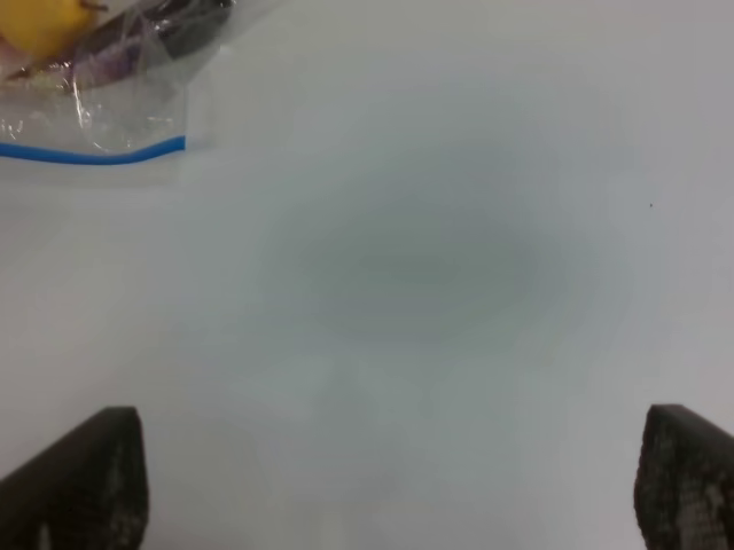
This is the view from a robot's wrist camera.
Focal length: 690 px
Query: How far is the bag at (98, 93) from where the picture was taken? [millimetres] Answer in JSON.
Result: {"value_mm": 483}
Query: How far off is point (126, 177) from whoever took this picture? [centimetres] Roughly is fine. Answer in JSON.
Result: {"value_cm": 44}
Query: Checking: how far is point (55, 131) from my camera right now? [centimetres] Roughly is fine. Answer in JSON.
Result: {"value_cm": 46}
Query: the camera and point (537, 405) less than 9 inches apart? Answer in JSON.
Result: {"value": false}
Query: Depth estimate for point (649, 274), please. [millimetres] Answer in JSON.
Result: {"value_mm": 379}
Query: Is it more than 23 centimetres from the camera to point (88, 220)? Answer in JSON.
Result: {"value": true}
